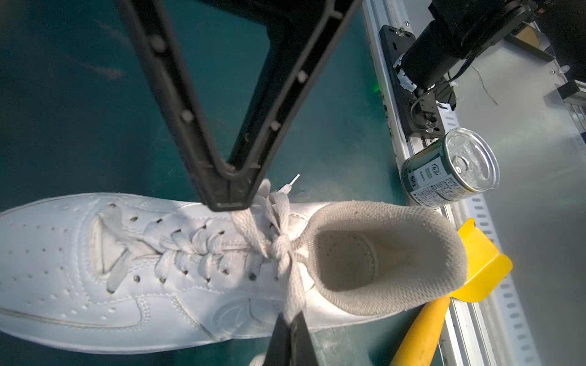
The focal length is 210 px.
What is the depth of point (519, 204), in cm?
32.8
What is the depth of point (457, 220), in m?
0.274
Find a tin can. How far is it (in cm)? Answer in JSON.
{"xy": [452, 170], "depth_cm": 21.2}
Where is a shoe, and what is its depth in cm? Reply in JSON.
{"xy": [127, 273], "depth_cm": 10.5}
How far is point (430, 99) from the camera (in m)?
0.315
